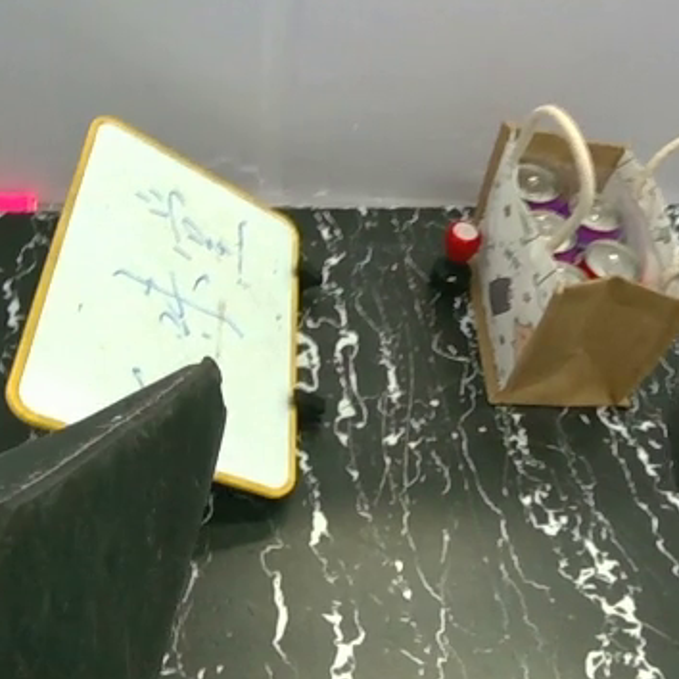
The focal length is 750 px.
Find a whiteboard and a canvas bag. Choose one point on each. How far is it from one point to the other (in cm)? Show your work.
Whiteboard: pixel (171, 273), depth ≈ 58.7 cm
Canvas bag: pixel (582, 342), depth ≈ 65.3 cm
Gap across the image ≈ 33.7 cm
Depth gap = 65.3 - 58.7 = 6.6 cm
Straight-line distance = √(gap across the image² + depth gap²) = √(33.7² + 6.6²) = 34.3 cm
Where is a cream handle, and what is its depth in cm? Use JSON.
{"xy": [564, 125], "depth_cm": 55.6}
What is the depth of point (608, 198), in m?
0.747
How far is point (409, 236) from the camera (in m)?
0.808
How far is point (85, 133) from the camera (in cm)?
70.5
